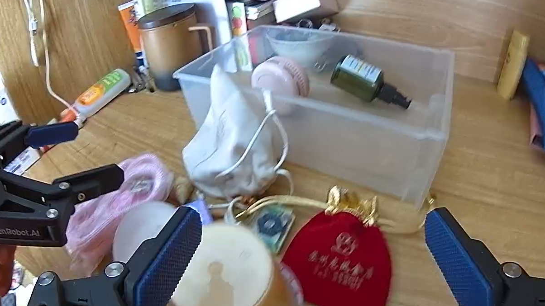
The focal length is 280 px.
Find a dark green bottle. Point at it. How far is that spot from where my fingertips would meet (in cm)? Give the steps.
Where the fingertips would meet: at (313, 211), depth ≈ 12.9 cm
Dark green bottle: at (355, 75), depth ≈ 29.8 cm
Ahead = object depth − fingertip depth = 29.8 − 12.9 = 16.9 cm
Right of the fingertips ≈ 4.7 cm
Down from the fingertips ≈ -10.0 cm
Total distance = √(ahead² + right² + down²) = √(16.9² + 4.7² + (-10.0)²) = 20.2 cm
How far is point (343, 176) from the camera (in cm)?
23.6
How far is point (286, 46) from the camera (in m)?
0.369
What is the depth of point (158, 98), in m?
0.366
